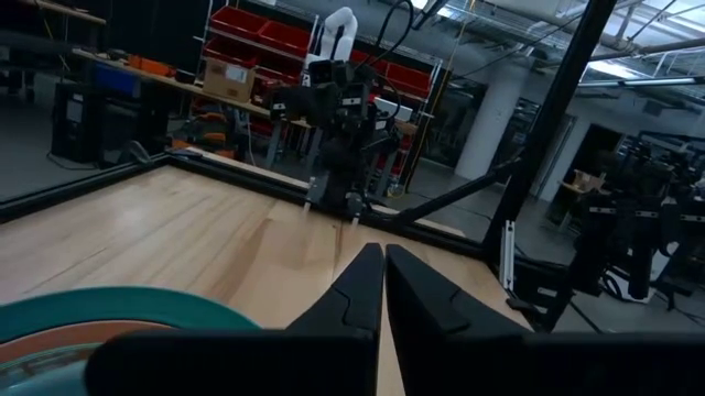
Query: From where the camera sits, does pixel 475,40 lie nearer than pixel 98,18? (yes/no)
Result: No
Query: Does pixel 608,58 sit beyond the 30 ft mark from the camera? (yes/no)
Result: No
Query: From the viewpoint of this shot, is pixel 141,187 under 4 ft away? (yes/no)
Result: Yes
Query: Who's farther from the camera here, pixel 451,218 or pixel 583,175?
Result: pixel 583,175
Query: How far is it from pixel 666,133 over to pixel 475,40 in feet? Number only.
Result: 8.8
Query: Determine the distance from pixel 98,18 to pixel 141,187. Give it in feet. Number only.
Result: 12.1
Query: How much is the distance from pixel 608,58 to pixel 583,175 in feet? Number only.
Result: 4.7
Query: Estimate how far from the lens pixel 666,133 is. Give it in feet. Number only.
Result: 14.5
